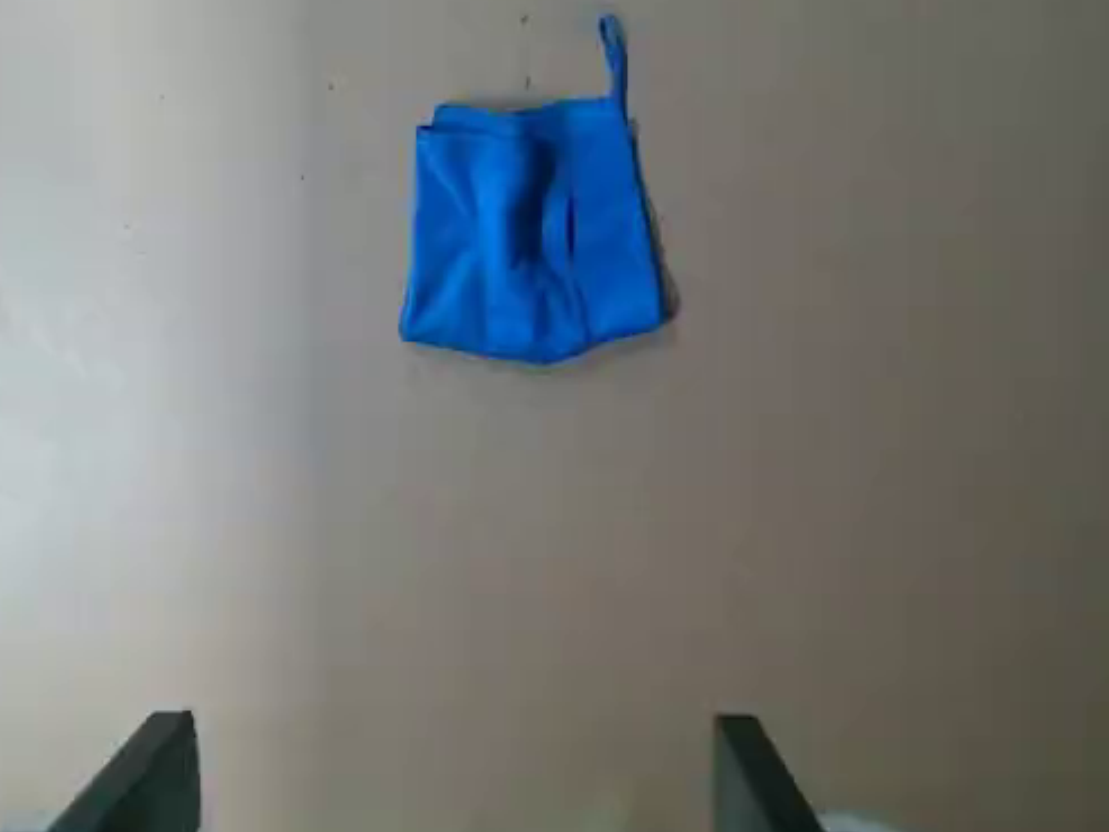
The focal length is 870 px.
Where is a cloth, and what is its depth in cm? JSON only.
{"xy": [534, 255], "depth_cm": 53.1}
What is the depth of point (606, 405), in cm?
57.0
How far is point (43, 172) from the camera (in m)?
0.53
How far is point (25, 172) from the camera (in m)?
0.53
